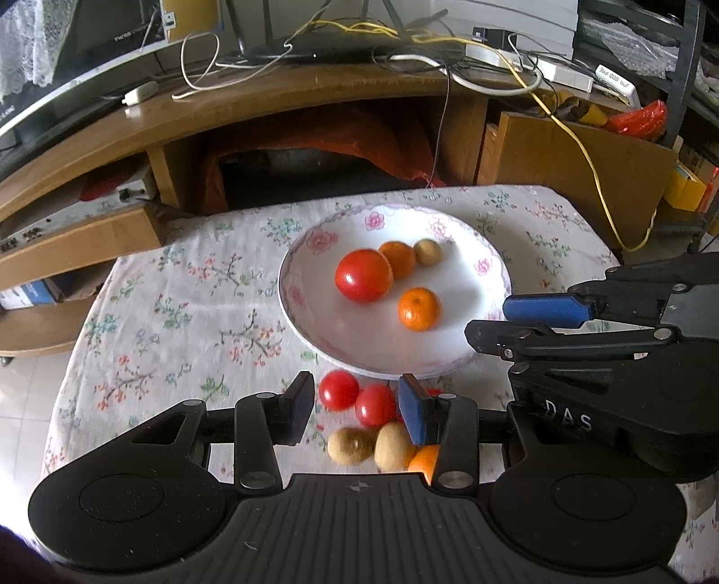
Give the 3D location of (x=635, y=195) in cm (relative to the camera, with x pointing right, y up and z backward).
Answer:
(48.4, 18.9, -41.5)

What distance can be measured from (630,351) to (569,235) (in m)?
0.30

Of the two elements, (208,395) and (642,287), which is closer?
(642,287)

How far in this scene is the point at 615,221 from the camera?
440mm

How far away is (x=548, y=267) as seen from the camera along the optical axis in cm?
29.8

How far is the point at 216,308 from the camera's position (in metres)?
0.28

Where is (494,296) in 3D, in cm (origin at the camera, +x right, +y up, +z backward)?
(10.6, 0.5, -24.9)

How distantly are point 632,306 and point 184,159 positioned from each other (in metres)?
0.45

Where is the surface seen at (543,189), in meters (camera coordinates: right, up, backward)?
(0.249, 0.153, -0.384)

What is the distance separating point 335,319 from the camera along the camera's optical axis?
25.6 centimetres

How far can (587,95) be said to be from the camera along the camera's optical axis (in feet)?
1.28

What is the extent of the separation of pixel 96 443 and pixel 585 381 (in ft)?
0.97

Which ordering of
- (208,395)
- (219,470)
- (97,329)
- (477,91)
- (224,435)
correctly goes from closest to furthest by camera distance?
(224,435)
(219,470)
(208,395)
(97,329)
(477,91)

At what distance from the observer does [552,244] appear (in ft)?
1.04

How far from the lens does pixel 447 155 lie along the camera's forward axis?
504 millimetres

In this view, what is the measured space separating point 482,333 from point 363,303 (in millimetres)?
124

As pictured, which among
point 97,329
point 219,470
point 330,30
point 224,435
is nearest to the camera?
point 224,435

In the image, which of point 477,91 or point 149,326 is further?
point 477,91

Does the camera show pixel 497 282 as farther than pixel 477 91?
No

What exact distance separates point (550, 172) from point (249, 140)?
40.6cm

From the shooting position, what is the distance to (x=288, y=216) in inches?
14.29

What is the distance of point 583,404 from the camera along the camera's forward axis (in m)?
0.08

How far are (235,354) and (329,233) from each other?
0.444 feet
